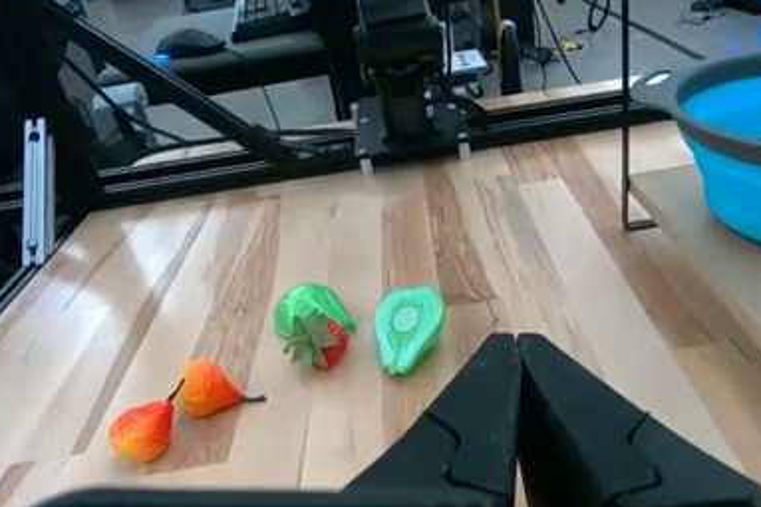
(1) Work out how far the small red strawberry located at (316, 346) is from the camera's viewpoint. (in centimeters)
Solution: 40.5 cm
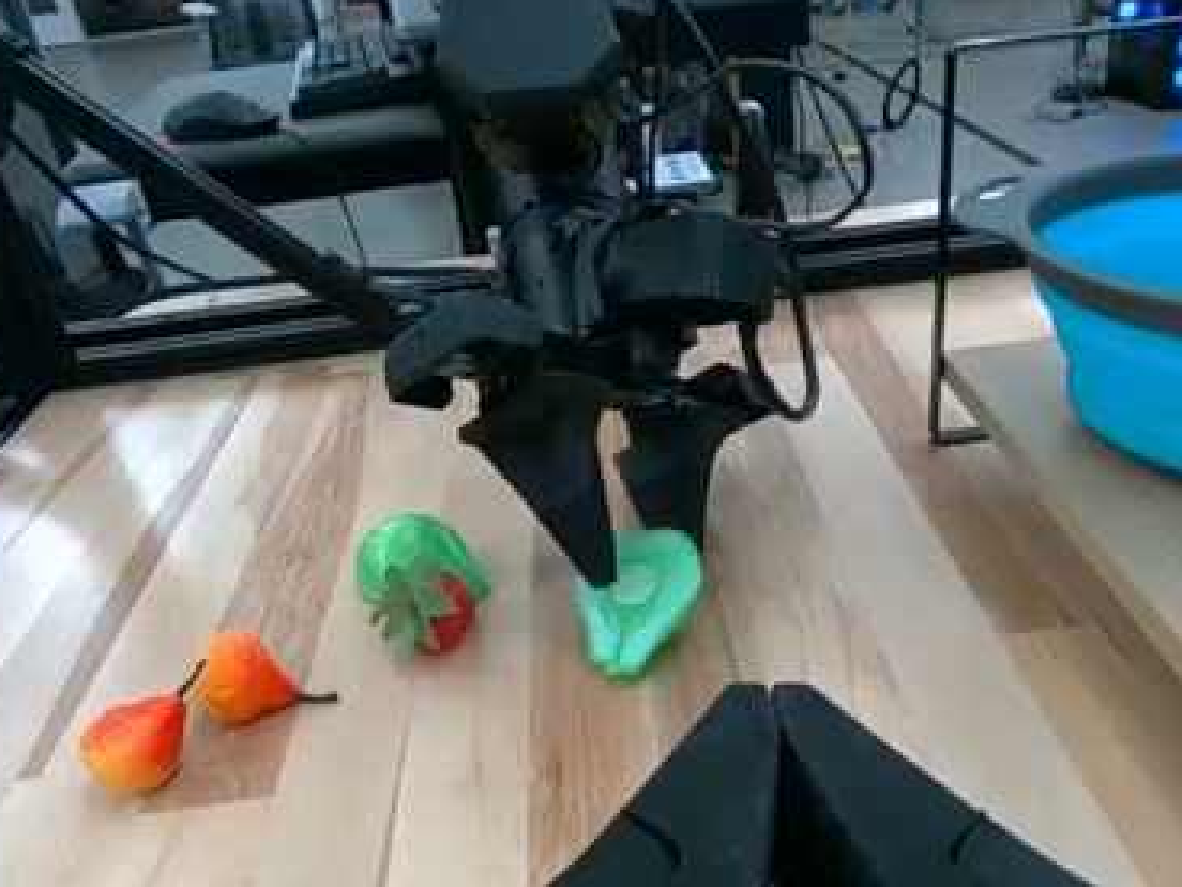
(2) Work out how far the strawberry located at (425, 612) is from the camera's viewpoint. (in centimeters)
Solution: 40.0 cm
